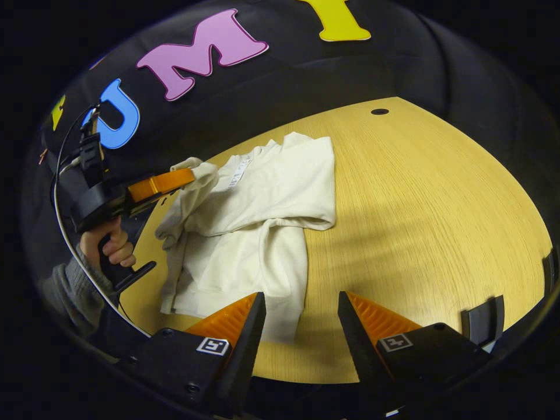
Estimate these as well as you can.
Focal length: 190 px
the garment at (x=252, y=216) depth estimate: 31cm
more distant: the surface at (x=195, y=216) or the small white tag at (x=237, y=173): the small white tag at (x=237, y=173)
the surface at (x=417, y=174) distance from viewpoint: 24cm
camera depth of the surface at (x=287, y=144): 37cm
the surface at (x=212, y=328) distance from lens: 9cm
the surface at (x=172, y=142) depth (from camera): 58cm
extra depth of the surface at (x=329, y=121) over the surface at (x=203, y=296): 22cm
